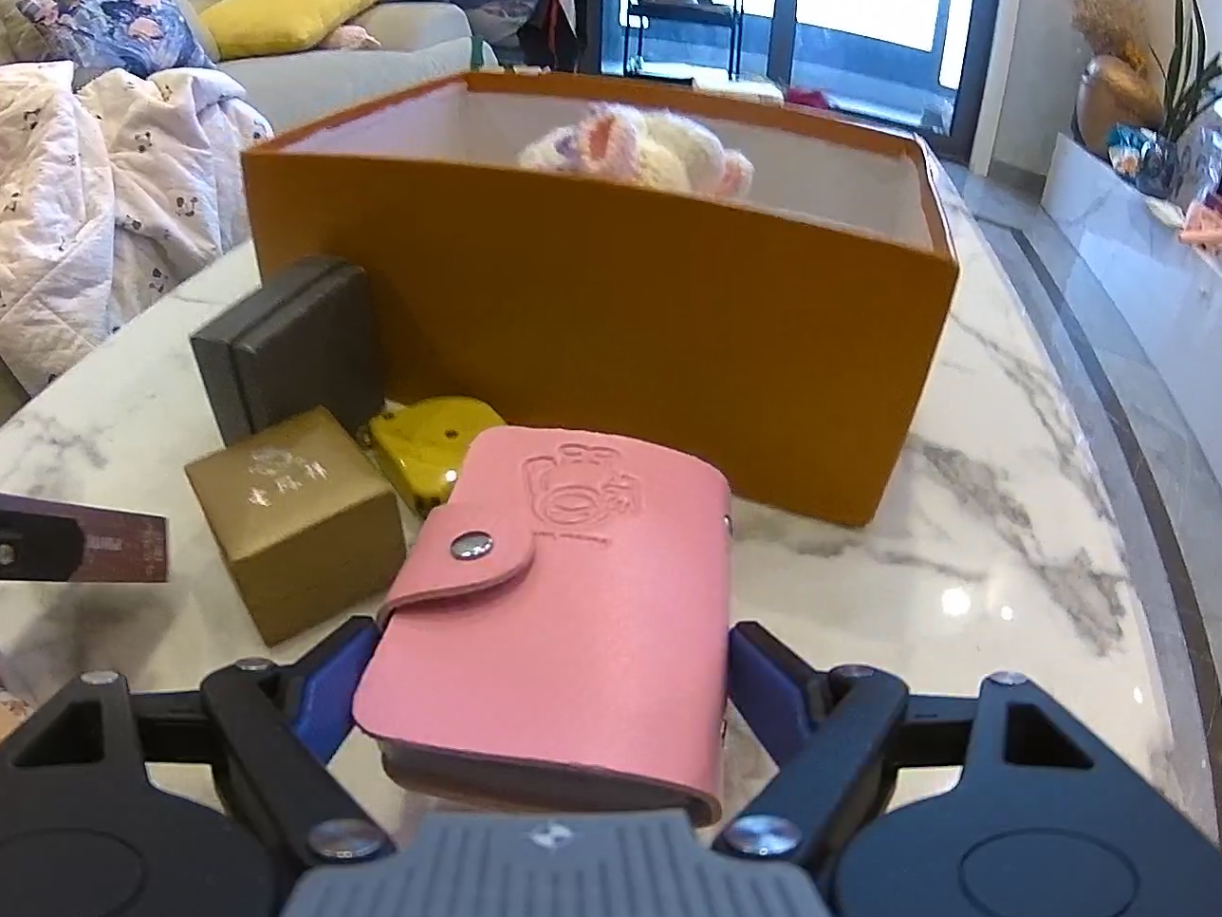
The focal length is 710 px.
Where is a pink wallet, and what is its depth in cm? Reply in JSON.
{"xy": [560, 593], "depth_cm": 13.0}
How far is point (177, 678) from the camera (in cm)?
20.7
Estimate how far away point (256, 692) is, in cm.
8.6
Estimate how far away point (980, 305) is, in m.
0.433
